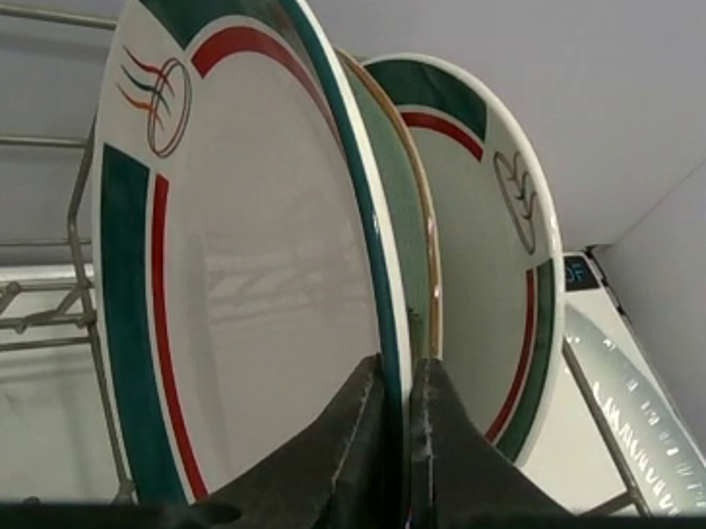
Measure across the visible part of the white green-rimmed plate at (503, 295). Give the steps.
Physical size ≈ 13.9 cm
Edge pixels: (439, 61), (538, 428)
Apparent size = sqrt((538 - 439)^2 + (428 - 61)^2) = 380 px
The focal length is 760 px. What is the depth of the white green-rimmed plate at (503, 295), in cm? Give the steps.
Depth = focal length * physical size / apparent size = 760 * 13.9 / 380 = 27.8 cm
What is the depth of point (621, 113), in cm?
50.4
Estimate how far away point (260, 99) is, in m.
0.205
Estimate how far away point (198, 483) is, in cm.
25.2
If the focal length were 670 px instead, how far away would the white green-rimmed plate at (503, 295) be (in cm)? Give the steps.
Depth = focal length * physical size / apparent size = 670 * 13.9 / 380 = 24.5 cm
